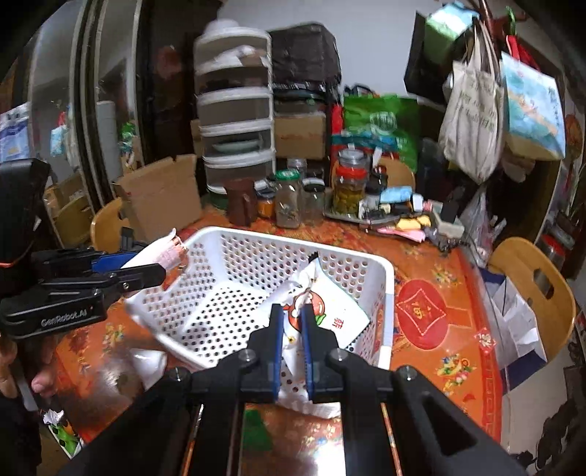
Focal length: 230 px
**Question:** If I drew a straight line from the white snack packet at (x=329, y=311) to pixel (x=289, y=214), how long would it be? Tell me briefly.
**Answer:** That's roughly 45.7 centimetres.

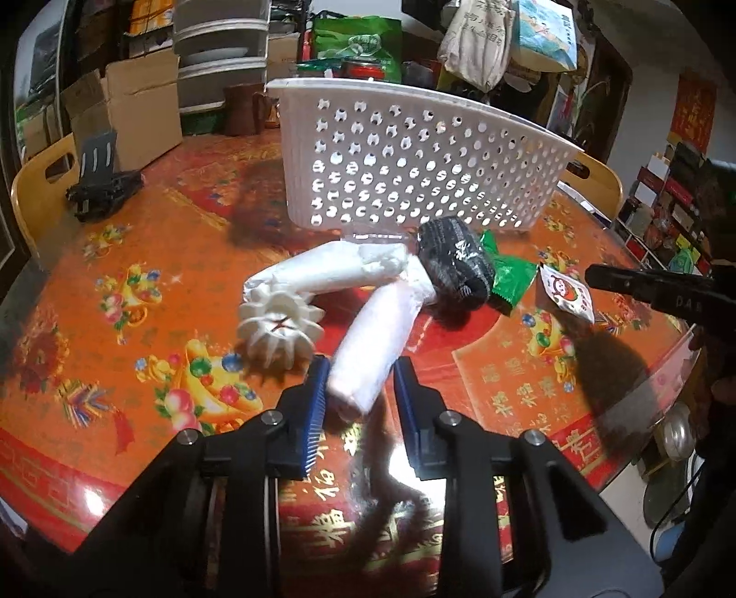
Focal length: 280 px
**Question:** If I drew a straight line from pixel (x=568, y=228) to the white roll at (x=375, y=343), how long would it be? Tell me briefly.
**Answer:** That's roughly 40.1 centimetres.

